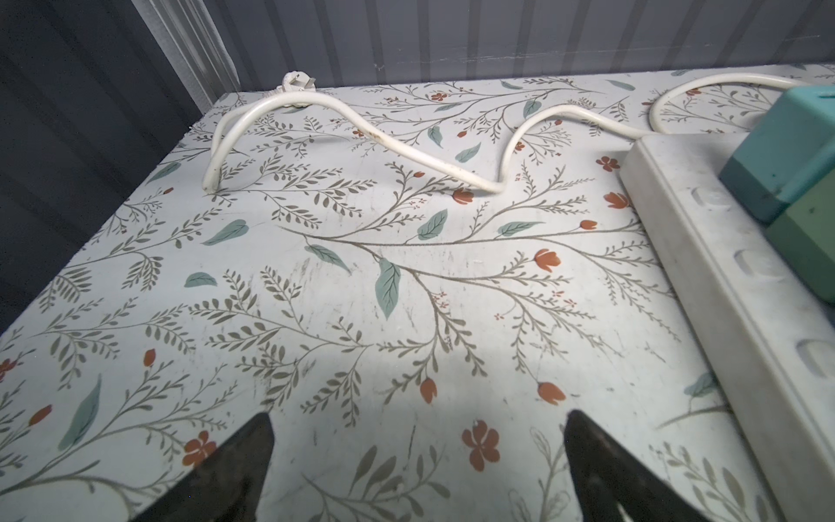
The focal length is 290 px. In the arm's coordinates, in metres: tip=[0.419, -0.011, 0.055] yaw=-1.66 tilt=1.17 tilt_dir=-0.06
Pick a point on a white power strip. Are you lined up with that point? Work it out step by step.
White power strip: pixel (761, 323)
Where the gripper would land if lowered vertically: (424, 449)
Gap right in the image ≈ 0.140 m
Gap up in the image ≈ 0.035 m
Image right, in the arm's axes = (cos(yaw), sin(yaw)) = (cos(-1.66), sin(-1.66)) = (-0.089, -0.996)
Image up, in the arm's axes = (-sin(yaw), cos(yaw)) = (0.996, -0.089)
Move = gap right × image right + gap up × image up = 0.140 × (-0.089, -0.996) + 0.035 × (0.996, -0.089) = (0.022, -0.143) m
Target = tip + move = (0.419, -0.011) + (0.022, -0.143) = (0.441, -0.154) m
Distance to move = √(0.022² + (-0.143)²) = 0.145 m
Lined up (within 0.02 m)? 0.145 ≥ 0.02, so no
